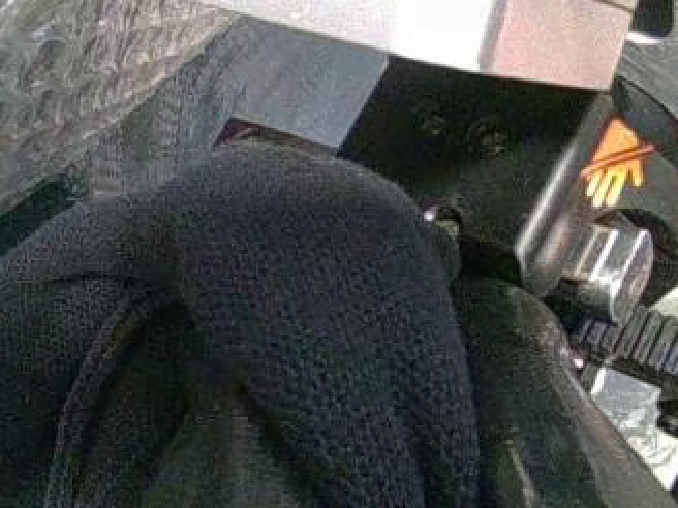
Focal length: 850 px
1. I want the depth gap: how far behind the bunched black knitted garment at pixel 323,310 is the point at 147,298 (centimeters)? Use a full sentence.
Along the depth axis, the point at 147,298 lies beyond the bunched black knitted garment at pixel 323,310 by 2.6 centimetres.
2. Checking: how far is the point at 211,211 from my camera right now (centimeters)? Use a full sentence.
The image puts the point at 211,211 at a depth of 7.2 centimetres.
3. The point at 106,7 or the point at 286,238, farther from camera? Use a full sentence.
In terms of distance to the camera, between the point at 106,7 and the point at 286,238 the larger belongs to the point at 106,7.
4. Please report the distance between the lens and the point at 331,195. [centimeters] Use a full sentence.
The distance from the camera to the point at 331,195 is 7.1 centimetres.
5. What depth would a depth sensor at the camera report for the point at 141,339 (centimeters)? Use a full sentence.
From where the picture was taken, the point at 141,339 is about 9.1 centimetres away.
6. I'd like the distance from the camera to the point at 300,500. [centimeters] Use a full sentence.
Looking through the camera, the point at 300,500 is about 6.0 centimetres away.
